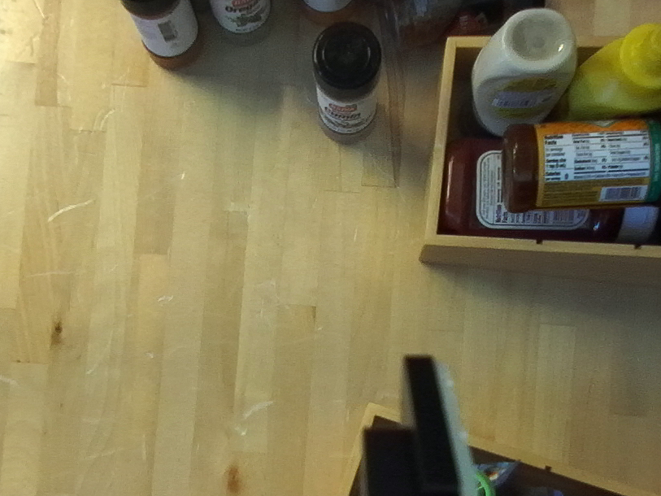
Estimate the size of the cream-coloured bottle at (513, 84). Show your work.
Physical size: about 9.2 cm
Endpoints: (483, 126), (563, 15)
Apparent size = sqrt((563 - 483)^2 + (126 - 15)^2) = 137 px
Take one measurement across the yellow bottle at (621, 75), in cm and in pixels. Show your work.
Physical size: about 4.6 cm
Endpoints: (617, 39), (627, 115)
Apparent size = sqrt((627 - 617)^2 + (115 - 39)^2) = 77 px
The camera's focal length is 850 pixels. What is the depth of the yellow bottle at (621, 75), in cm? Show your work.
Distance from the camera = focal length * physical size / apparent size = 850 * 4.6 / 77 = 50.8 cm
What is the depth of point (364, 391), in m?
0.64
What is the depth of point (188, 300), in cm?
64.4
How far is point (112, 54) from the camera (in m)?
0.66
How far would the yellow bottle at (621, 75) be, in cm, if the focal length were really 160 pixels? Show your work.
Distance from the camera = focal length * physical size / apparent size = 160 * 4.6 / 77 = 9.6 cm
